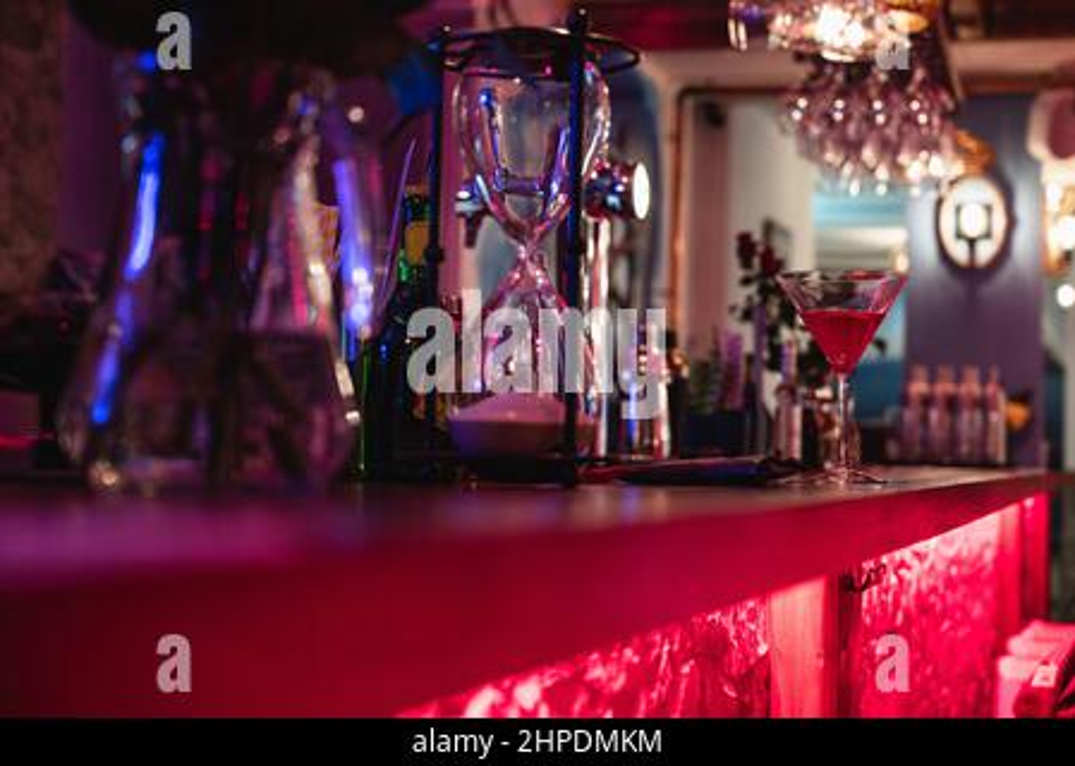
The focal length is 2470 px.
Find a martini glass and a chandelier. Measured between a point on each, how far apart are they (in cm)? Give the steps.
Martini glass: pixel (843, 336), depth ≈ 241.1 cm
Chandelier: pixel (875, 125), depth ≈ 496.5 cm
Difference in the image plane ≈ 60.5 cm
Depth difference = 496.5 − 241.1 = 255.4 cm
Distance = √(difference in the image plane² + depth difference²) = √(60.5² + 255.4²) = 262.5 cm
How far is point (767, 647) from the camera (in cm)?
188.9
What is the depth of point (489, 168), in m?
1.930
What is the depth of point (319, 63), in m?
1.432
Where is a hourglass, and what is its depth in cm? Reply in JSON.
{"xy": [530, 199], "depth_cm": 190.6}
